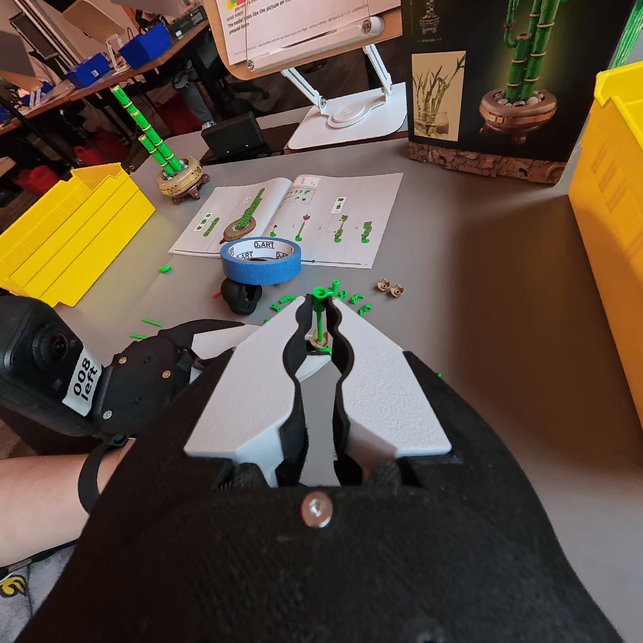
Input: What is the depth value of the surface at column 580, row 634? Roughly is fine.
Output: It's 0.04 metres away.
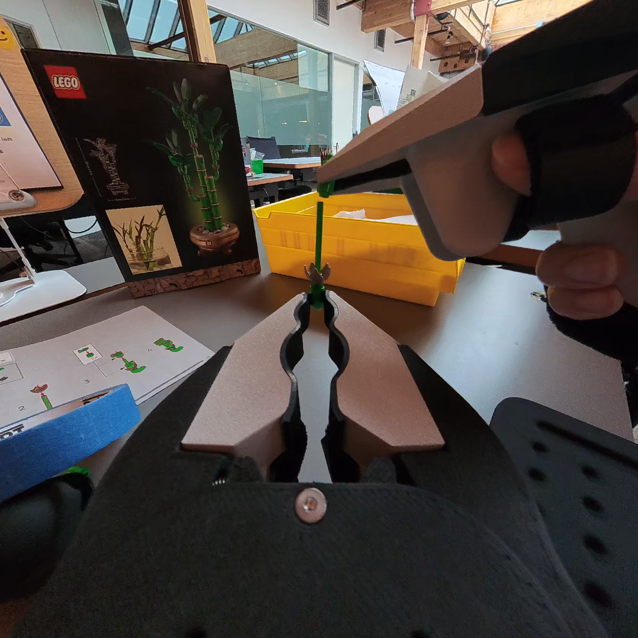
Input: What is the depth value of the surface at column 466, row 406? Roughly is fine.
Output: It's 0.07 metres away.
